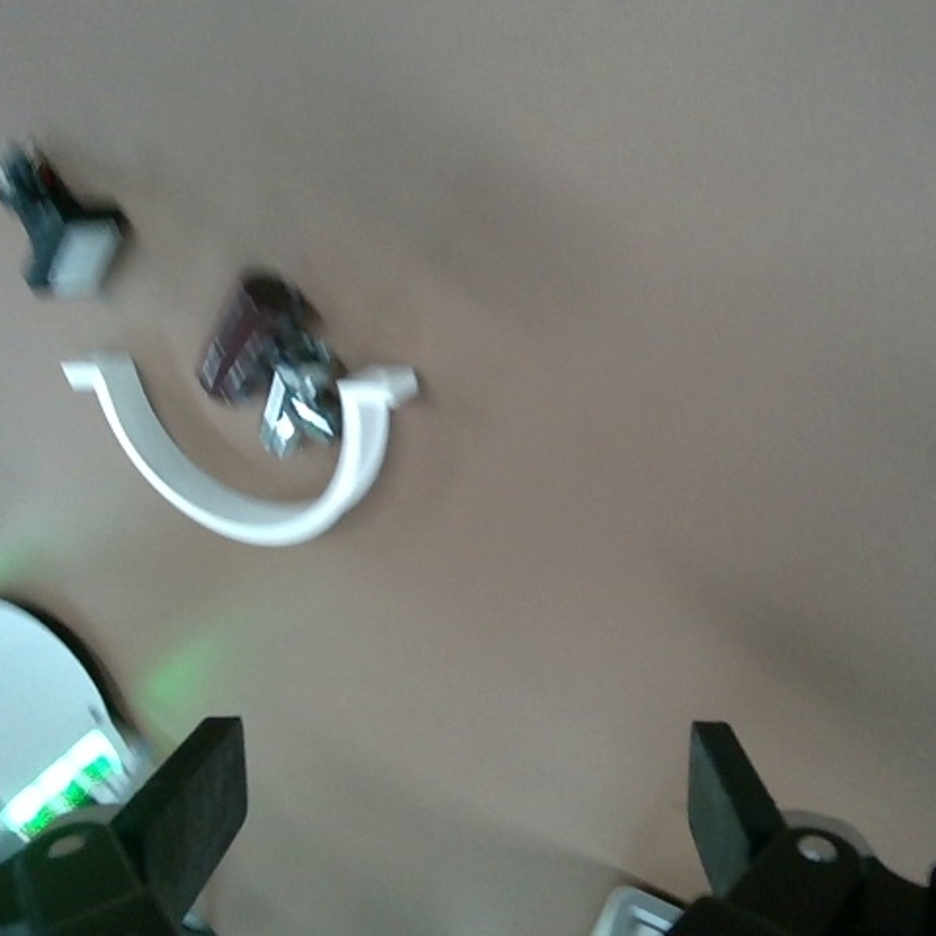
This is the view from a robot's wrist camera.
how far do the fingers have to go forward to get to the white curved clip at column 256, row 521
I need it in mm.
238 millimeters
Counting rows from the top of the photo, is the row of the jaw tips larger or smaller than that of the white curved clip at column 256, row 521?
Larger
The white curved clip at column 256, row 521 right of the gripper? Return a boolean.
False
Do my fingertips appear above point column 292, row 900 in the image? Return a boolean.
True
